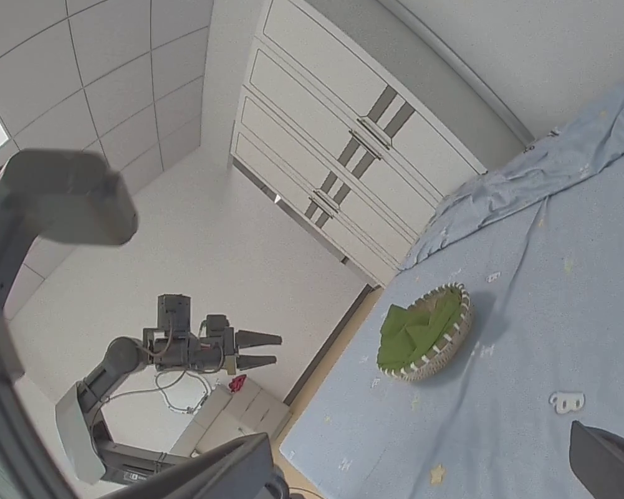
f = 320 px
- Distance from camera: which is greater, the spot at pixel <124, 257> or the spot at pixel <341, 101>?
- Of the two, the spot at pixel <124, 257> and the spot at pixel <341, 101>, the farther is the spot at pixel <124, 257>.
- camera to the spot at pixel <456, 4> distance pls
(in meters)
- The estimated depth of the spot at pixel <456, 4> from the camera is 1.4 m.
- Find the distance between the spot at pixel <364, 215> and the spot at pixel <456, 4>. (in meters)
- The distance separating the spot at pixel <364, 215> and the spot at pixel <456, 4> is roughly 1.5 m.
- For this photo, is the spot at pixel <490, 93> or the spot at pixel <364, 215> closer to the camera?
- Comparing how far the spot at pixel <490, 93> and the spot at pixel <364, 215> are from the camera, the nearer is the spot at pixel <490, 93>.
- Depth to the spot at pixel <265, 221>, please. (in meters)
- The spot at pixel <265, 221> lies at roughly 4.0 m from the camera.
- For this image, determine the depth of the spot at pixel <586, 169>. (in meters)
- The distance from the camera to the spot at pixel <586, 169> is 0.6 m.
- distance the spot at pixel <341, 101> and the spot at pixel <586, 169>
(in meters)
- As the crow flies, the spot at pixel <341, 101> to the spot at pixel <586, 169> is 1.4 m.
